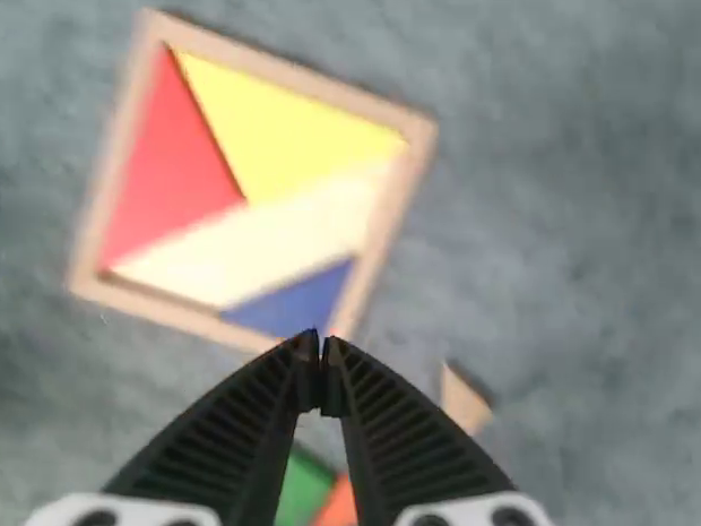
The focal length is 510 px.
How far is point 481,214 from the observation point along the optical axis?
8.59 inches

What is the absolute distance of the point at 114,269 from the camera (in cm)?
22.0

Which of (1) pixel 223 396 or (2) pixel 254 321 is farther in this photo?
(2) pixel 254 321

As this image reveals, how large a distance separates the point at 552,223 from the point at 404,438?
6.13 inches

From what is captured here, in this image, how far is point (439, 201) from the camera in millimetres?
217

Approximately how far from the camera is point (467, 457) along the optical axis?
3.42 inches

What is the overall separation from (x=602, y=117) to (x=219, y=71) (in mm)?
154

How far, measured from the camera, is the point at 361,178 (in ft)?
0.692

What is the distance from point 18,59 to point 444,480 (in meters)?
0.224

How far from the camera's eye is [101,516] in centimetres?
7.2

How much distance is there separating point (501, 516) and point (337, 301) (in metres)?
0.155

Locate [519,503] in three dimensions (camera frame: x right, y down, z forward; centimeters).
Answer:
(2.5, 3.5, 7.4)

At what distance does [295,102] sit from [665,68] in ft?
0.485

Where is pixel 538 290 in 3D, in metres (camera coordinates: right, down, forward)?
(0.084, 0.012, 0.226)

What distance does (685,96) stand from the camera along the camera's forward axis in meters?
0.205

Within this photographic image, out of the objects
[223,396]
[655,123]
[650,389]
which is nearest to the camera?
[223,396]

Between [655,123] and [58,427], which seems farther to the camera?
[58,427]

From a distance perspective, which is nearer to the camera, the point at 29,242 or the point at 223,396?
the point at 223,396

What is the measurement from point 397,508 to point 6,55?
0.227 metres

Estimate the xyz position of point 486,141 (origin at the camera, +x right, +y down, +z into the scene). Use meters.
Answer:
(0.056, -0.050, 0.211)

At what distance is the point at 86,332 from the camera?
0.760ft

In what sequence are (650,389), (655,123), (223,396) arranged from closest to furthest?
1. (223,396)
2. (655,123)
3. (650,389)

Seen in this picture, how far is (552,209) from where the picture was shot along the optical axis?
0.217m
